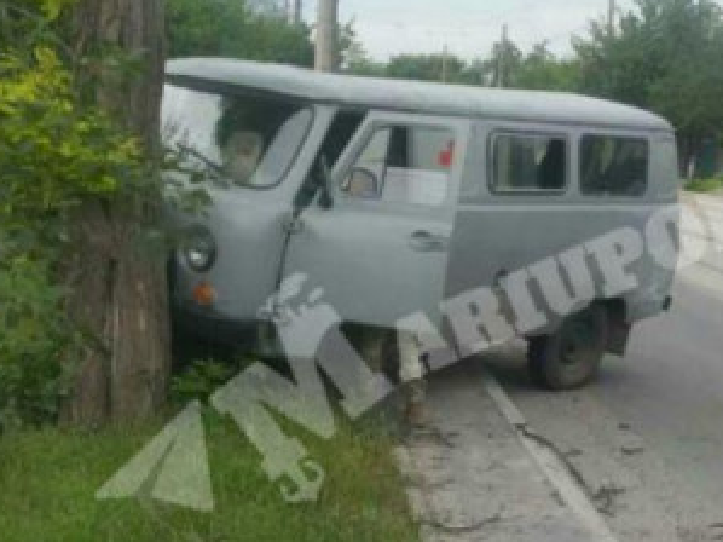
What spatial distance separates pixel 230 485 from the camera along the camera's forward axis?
6.04 meters

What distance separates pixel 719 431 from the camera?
8.55m

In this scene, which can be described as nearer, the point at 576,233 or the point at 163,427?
the point at 163,427

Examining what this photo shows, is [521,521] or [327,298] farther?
[327,298]

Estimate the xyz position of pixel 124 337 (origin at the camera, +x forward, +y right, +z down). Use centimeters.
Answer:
(708, -122, 35)

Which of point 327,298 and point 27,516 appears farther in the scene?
point 327,298

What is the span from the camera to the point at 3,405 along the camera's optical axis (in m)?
3.87

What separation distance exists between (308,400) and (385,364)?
779 mm

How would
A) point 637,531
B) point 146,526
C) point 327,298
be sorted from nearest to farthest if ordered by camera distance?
point 146,526 → point 637,531 → point 327,298

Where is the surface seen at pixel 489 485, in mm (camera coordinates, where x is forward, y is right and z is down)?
(7080, 690, 1153)

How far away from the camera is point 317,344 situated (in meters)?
7.92

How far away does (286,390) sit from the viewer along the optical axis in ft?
26.1

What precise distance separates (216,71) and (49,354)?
2.37 meters

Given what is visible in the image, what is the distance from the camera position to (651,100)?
163ft

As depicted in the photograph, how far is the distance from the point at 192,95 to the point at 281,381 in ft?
6.19

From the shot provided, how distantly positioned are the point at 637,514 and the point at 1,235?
4485 mm

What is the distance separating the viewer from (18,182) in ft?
11.8

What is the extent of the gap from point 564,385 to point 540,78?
196 ft

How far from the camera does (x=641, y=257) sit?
1005cm

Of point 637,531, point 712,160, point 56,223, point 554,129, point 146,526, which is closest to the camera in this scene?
point 56,223

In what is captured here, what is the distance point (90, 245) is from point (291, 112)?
176cm

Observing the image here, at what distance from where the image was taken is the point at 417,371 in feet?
26.6

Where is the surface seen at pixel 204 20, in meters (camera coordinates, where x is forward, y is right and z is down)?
(22.87, -2.61, -4.21)
